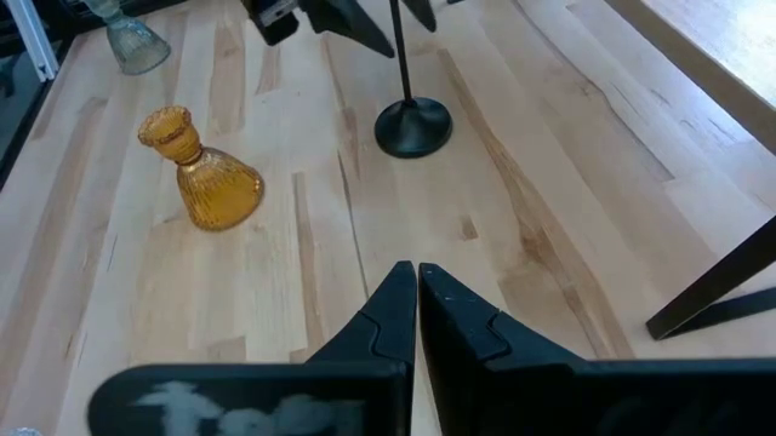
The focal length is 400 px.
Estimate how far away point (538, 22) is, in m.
0.40
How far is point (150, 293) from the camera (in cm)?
30.7
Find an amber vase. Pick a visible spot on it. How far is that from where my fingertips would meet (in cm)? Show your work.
Where the fingertips would meet: at (424, 285), depth ≈ 10.9 cm
Amber vase: at (220, 183), depth ≈ 31.3 cm
Forward = object depth − fingertip depth = 31.3 − 10.9 = 20.4 cm
Right of the fingertips ≈ -14.2 cm
Down from the fingertips ≈ -4.6 cm
Total distance = √(forward² + right² + down²) = √(20.4² + (-14.2)² + (-4.6)²) = 25.3 cm
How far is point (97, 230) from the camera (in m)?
0.36
